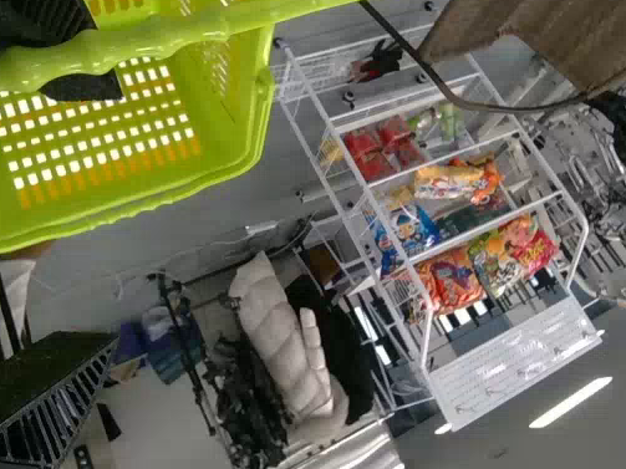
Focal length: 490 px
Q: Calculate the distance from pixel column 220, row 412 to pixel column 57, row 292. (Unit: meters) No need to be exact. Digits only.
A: 1.26
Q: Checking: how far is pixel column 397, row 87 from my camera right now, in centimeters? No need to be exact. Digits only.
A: 243
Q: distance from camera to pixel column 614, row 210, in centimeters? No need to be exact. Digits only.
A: 317
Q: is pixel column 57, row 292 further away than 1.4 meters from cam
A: Yes.
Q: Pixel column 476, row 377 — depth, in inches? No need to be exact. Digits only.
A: 67
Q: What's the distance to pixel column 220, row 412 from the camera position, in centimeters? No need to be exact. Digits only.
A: 316
